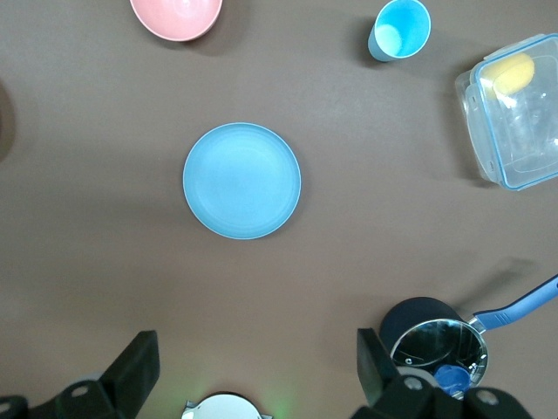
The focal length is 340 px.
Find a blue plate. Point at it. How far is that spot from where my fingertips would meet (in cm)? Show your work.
Where the fingertips would meet: pixel (258, 333), depth ~ 16.4 cm
Blue plate: pixel (241, 179), depth ~ 58.9 cm
Ahead = object depth - fingertip depth = 58.9 - 16.4 = 42.5 cm
Right of the fingertips ~ -5.9 cm
Down from the fingertips ~ -11.5 cm
Distance = sqrt(ahead**2 + right**2 + down**2) = sqrt(42.5**2 + (-5.9)**2 + (-11.5)**2) = 44.4 cm
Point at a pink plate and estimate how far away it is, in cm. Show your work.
Location: (173, 19)
Edge pixels: (139, 20), (215, 20)
Apparent span = 215 - 139 = 76 px
Real span ~ 11.2 cm
Distance = focal length * real span / apparent span = 340 * 11.2 / 76 = 50.1 cm
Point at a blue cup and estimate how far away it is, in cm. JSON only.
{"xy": [399, 34], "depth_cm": 53.1}
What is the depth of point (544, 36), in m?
0.48
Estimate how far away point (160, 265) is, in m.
0.63
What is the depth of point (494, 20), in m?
0.53
